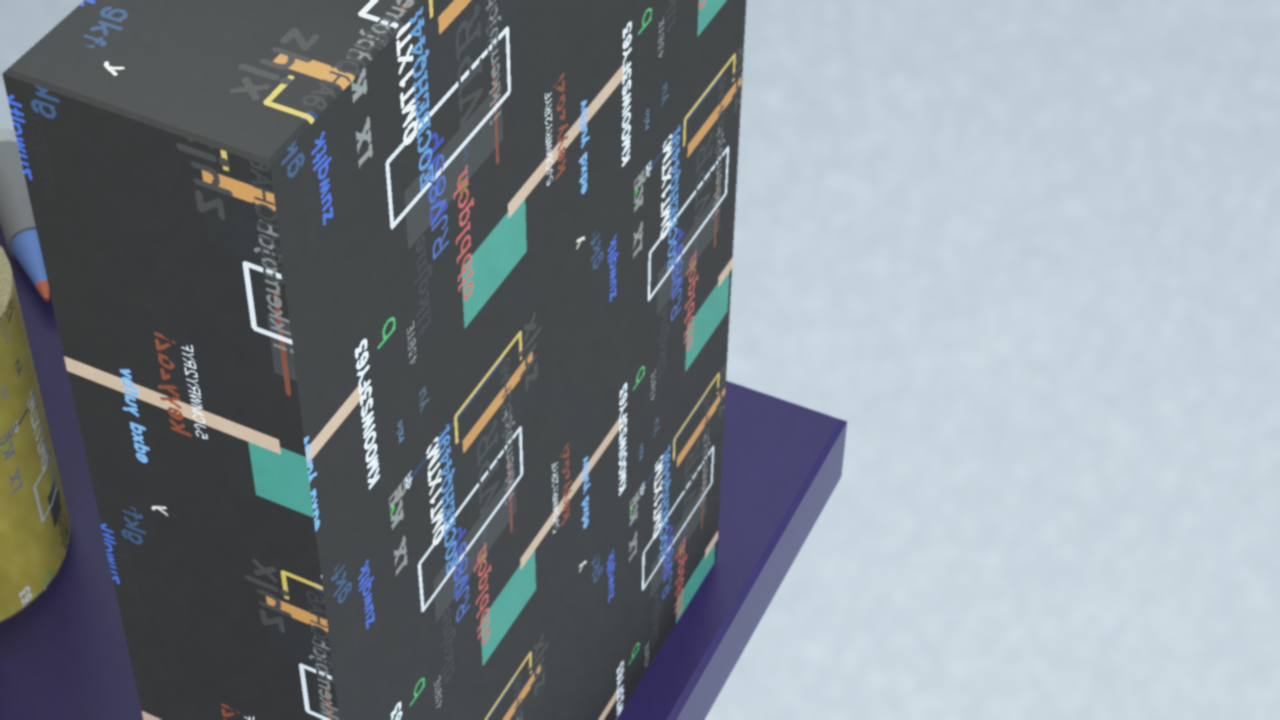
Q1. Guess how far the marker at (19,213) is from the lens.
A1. 0.81 metres

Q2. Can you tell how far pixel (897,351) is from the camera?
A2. 2.03 metres

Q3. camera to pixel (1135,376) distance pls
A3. 2.01 metres

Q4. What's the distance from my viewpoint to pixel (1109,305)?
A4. 2.07 metres

